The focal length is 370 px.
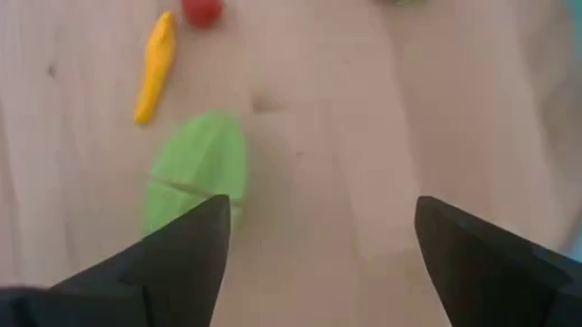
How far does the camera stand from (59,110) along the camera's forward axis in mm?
210

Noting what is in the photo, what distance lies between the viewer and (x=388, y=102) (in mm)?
230

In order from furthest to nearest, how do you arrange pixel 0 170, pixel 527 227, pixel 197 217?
pixel 527 227 → pixel 0 170 → pixel 197 217

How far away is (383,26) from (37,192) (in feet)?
0.756

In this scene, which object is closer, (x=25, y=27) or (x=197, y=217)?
(x=197, y=217)

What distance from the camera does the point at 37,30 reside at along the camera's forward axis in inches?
8.43

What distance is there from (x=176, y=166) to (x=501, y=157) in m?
0.200

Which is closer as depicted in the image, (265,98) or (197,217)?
(197,217)

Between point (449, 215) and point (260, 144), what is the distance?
0.473 feet

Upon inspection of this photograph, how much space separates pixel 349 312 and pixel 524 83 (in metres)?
0.189

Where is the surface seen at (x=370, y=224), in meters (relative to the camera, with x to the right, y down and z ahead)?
(0.048, 0.036, 0.220)

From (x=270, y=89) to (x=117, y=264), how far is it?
0.173 m

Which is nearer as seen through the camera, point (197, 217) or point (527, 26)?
point (197, 217)

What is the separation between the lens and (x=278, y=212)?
0.706 ft

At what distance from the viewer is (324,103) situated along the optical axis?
0.740ft

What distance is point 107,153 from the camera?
21.0 centimetres

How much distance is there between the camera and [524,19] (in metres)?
0.247

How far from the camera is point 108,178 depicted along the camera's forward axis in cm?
20.8

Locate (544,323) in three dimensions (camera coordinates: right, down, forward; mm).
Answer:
(43, 27, 61)

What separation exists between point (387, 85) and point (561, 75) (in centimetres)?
12.5

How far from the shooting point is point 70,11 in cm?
21.7

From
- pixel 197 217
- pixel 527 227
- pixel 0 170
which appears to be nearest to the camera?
pixel 197 217

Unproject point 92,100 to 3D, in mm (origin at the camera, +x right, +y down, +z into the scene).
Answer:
(-116, -37, 213)
